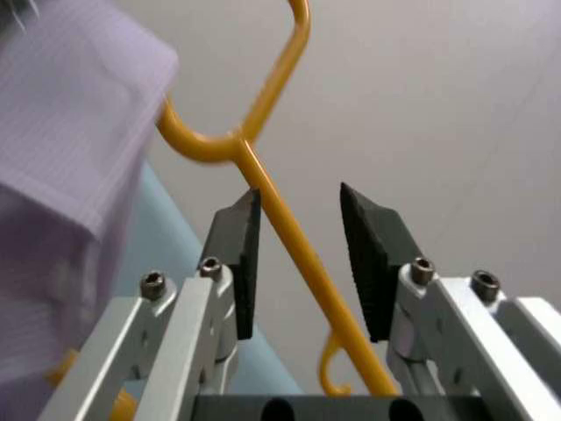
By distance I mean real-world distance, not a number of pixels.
- est. distance the point at [465, 211] to the point at [380, 198]: 19.5 centimetres
- est. distance the point at [512, 101] to the point at [494, 246]: 31.2 centimetres
- est. distance the point at [497, 39] to the point at [375, 74]: 32.8 centimetres
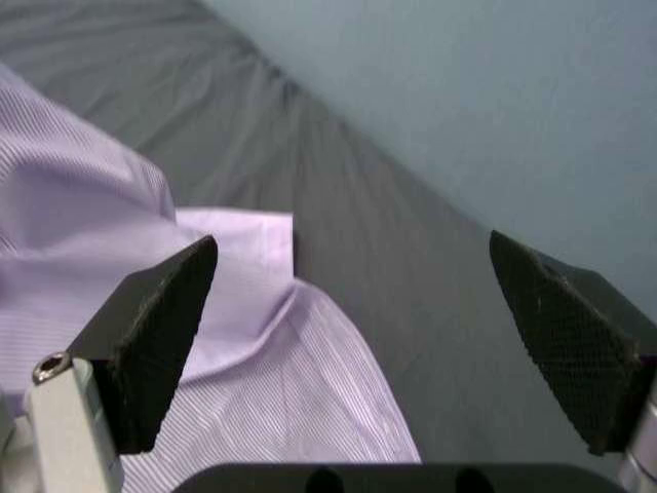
- est. distance the point at [430, 169] to the point at [578, 76]: 17.2 centimetres
- est. distance the point at [622, 87] to the point at [394, 116]: 23.5 centimetres
- est. distance the point at [516, 192] to the point at [587, 76]: 10.5 centimetres
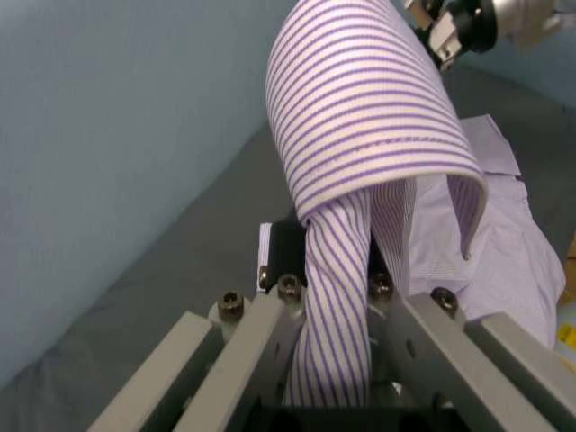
- est. distance the point at [568, 124] to the point at [169, 79]: 79.3 centimetres
- est. distance the point at [210, 24] to the point at [213, 76]: 7.0 centimetres
- est. distance the point at [265, 173] to the point at [169, 143]: 19.6 centimetres
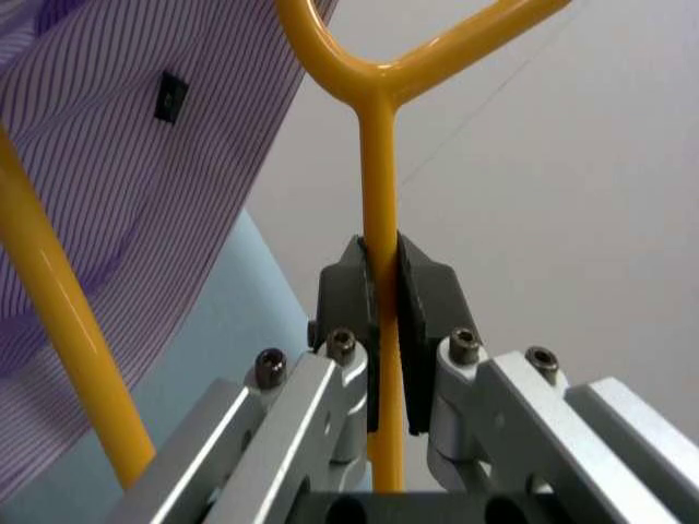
- est. distance the point at [607, 249] to the point at [271, 217]: 60.3 centimetres
- est. distance the point at [493, 168] to the yellow rod at [377, 186]: 59.3 centimetres
- est. distance the point at [415, 31] to the point at [647, 209]: 49.4 centimetres
